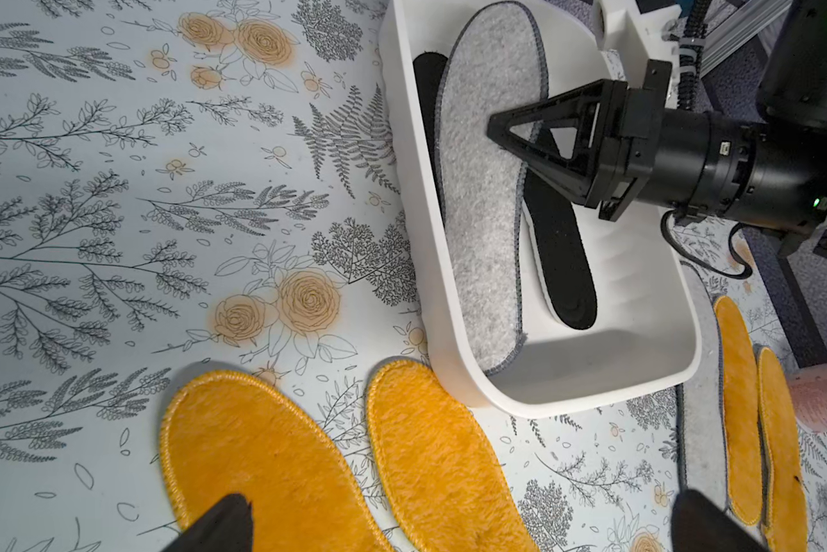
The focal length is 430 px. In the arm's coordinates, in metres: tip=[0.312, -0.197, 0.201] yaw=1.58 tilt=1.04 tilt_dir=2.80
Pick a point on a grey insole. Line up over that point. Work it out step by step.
Grey insole: pixel (480, 202)
Where the gripper would land: (289, 508)
Error right in the picture: about 0.088 m
Error up in the picture: about 0.176 m
Picture right, in the arm's axes = (cos(yaw), sin(yaw)) = (cos(1.58), sin(1.58)) = (-0.009, 1.000)
Picture up, in the arm's axes = (-sin(yaw), cos(yaw)) = (-1.000, -0.009)
Move = error right * picture right + error up * picture up = 0.088 * (-0.009, 1.000) + 0.176 * (-1.000, -0.009) = (-0.177, 0.086) m
New position = tip + move = (0.312, -0.197) + (-0.177, 0.086) = (0.135, -0.111) m
Length of the move = sqrt((-0.177)^2 + 0.086^2) = 0.197 m
Lined up already (within 0.02 m)? 0.197 >= 0.02, so no
